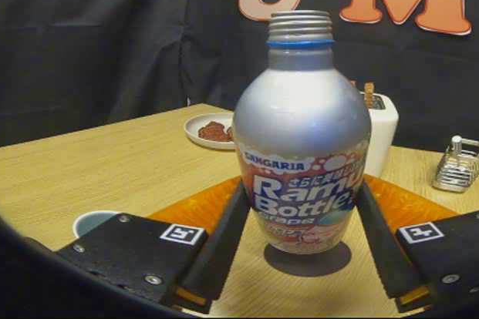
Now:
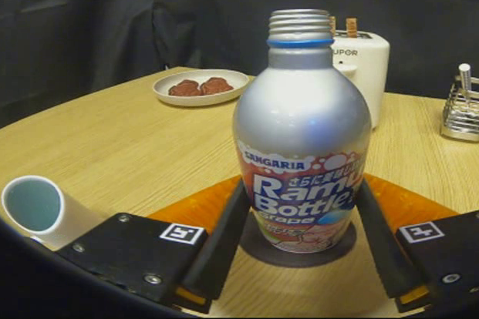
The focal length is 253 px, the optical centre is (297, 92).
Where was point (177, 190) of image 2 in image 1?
hidden
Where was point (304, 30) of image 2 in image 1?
moved
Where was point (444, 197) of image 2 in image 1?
hidden
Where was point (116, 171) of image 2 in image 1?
[157, 204]
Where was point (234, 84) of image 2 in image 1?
hidden
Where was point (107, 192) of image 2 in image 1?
hidden
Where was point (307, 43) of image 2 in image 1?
moved
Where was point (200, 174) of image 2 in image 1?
hidden
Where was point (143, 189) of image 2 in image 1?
hidden
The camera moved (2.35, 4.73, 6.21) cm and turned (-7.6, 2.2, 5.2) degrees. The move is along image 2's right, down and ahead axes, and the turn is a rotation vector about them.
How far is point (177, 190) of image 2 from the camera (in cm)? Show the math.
Same point in image 1: hidden, so can't triangulate
Depth ~ 20.3 cm
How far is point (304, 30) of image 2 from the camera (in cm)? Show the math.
Same point in image 1: it moved, so can't triangulate
Depth ~ 9.8 cm
